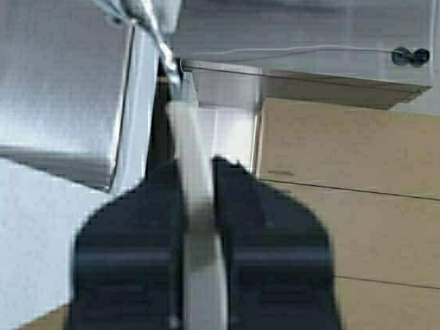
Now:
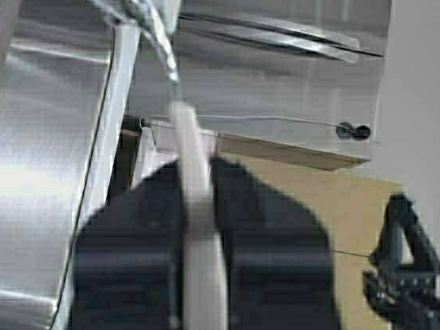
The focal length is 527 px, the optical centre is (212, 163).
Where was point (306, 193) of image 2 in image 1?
[360, 134]
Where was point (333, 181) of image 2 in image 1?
[389, 119]
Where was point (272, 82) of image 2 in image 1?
[317, 11]
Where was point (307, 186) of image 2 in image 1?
[360, 126]
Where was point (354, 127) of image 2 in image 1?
[412, 52]
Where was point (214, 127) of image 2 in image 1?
[258, 62]
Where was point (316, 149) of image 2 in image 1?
[369, 78]
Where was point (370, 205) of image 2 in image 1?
[431, 142]
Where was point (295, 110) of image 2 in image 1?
[344, 39]
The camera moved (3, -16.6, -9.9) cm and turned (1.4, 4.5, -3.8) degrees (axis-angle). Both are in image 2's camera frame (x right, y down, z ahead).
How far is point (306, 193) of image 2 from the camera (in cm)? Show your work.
Same point in image 1: (360, 134)
Lens distortion: small
Without the rotation = (360, 134) rotated by (-1.4, -4.5, 3.8) degrees = (317, 156)
Parallax in y = 156 − 193 = -37 px
Pixels from centre = 156 − 163 = -7 px
Depth = (focal length × move down − pixels from centre × move ahead) ÷ parallax = (527 × (-16.6) − (-7) × (-9.9)) ÷ (-37) = (-8748.2 − 69.3) ÷ (-37) = -8817.5 ÷ (-37) = 238.3 cm
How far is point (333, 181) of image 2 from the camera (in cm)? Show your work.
Same point in image 1: (389, 119)
Lens distortion: small
Without the rotation = (389, 119) rotated by (-1.4, -4.5, 3.8) degrees = (346, 143)
Parallax in y = 143 − 181 = -38 px
Pixels from centre = 143 − 163 = -20 px
Depth = (focal length × move down − pixels from centre × move ahead) ÷ parallax = (527 × (-16.6) − (-20) × (-9.9)) ÷ (-38) = (-8748.2 − 198) ÷ (-38) = -8946.2 ÷ (-38) = 235.4 cm
